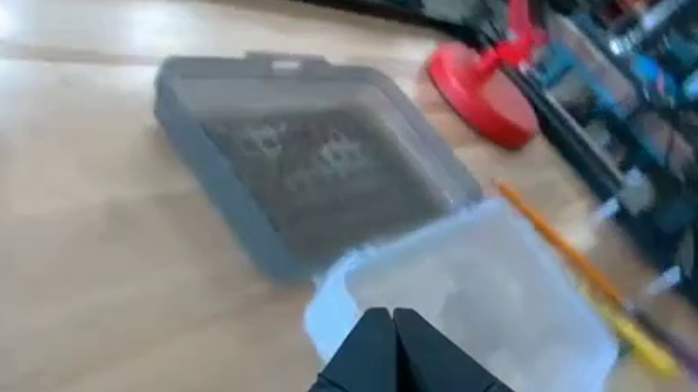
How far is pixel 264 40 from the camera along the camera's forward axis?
442 mm

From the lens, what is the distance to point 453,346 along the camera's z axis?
0.085 meters

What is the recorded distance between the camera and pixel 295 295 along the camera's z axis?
0.276m

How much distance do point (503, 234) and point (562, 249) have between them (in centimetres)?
14.4

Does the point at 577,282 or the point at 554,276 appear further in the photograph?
the point at 577,282

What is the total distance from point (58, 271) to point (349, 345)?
0.169m

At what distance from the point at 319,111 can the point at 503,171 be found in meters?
0.237

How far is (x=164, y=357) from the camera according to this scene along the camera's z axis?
0.696ft

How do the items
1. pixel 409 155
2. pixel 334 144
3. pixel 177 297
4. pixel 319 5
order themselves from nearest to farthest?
pixel 177 297, pixel 334 144, pixel 409 155, pixel 319 5

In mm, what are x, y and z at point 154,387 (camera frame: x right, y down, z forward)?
(-73, 72, 201)

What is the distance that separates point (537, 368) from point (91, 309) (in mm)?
276

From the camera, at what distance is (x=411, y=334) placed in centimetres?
9.0

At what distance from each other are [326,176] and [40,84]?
0.166 m

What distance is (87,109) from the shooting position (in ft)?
0.916

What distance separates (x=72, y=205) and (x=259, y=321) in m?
0.096

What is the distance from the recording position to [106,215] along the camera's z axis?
24.3cm

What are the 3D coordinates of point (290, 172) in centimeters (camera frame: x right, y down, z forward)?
(-3.5, -1.3, 33.6)

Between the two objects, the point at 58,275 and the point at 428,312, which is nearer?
the point at 58,275

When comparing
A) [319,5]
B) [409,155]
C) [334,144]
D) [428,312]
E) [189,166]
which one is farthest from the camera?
[319,5]

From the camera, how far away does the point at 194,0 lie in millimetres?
421

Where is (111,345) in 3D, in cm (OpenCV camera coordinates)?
(-9.0, 5.6, 20.3)

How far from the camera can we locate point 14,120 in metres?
0.249

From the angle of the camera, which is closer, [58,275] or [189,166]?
[58,275]
